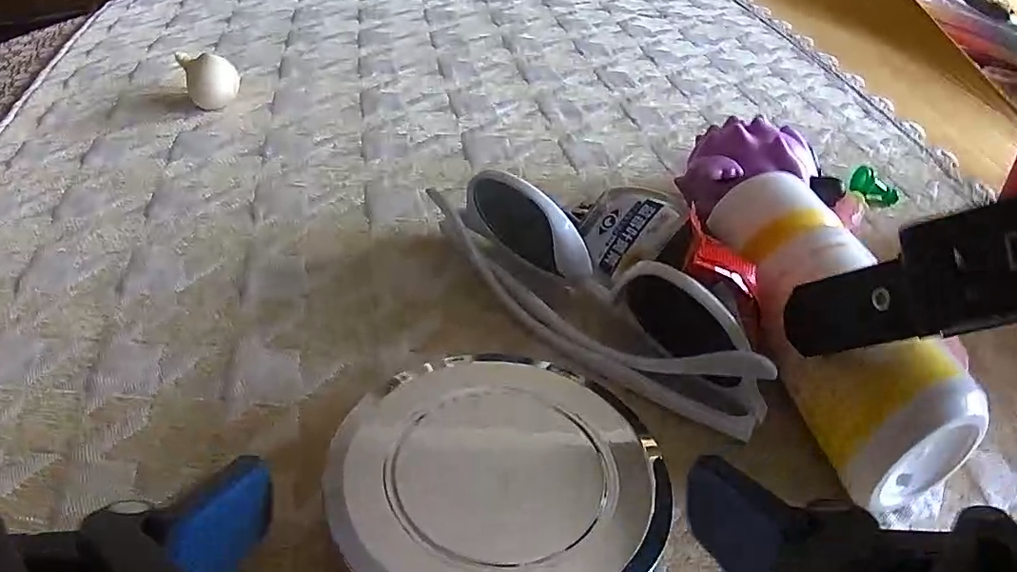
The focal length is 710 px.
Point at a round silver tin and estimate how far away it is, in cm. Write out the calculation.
Position in the image: (498, 499)
Endpoints: (340, 556), (658, 446)
Apparent size = sqrt((658 - 340)**2 + (556 - 446)**2) = 336 px
Physical size ~ 6.9 cm
Distance from the camera = focal length * physical size / apparent size = 710 * 6.9 / 336 = 14.6 cm
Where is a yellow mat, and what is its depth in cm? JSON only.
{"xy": [869, 42], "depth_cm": 51.5}
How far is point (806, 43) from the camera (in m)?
0.475
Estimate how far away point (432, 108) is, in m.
0.332
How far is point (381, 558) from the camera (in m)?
0.130
